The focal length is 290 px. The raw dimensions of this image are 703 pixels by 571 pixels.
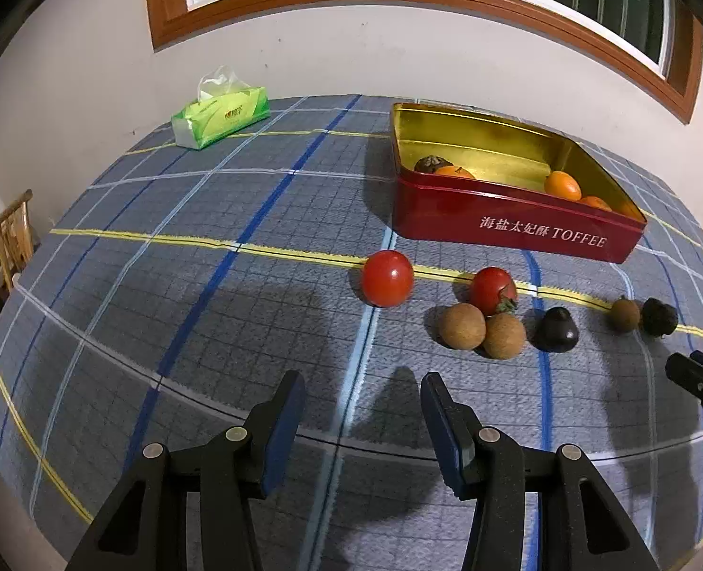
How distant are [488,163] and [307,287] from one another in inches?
9.90

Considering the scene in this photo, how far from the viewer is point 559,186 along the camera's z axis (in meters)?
0.22

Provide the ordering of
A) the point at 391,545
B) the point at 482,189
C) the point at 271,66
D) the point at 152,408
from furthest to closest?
the point at 271,66 > the point at 482,189 > the point at 152,408 > the point at 391,545

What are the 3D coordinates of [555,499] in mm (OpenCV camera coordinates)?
(52, 54, 46)

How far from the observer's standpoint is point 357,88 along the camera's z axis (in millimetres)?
562

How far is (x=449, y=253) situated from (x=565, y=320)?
0.09 metres

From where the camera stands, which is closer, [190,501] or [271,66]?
[190,501]

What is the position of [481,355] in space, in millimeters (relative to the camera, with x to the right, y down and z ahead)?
(69, 37, 142)

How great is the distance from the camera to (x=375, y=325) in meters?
0.16

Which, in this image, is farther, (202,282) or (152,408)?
(202,282)

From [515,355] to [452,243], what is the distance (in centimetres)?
9.5

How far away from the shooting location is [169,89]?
1.843 feet

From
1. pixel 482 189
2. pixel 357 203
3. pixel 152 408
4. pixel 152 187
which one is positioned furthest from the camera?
pixel 152 187

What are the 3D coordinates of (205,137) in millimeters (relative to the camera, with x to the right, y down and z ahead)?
(-201, -205, 329)

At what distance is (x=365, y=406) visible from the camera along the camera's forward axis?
0.13m

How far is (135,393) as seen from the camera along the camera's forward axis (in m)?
0.13

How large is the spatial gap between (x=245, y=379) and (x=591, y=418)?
0.636ft

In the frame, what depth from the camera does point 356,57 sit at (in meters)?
0.50

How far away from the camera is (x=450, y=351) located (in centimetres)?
14.4

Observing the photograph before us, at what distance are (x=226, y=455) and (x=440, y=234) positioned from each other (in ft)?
0.59

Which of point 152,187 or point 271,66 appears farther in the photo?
point 271,66

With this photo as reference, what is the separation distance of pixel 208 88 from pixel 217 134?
0.08 metres

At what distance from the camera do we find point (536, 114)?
0.51 m
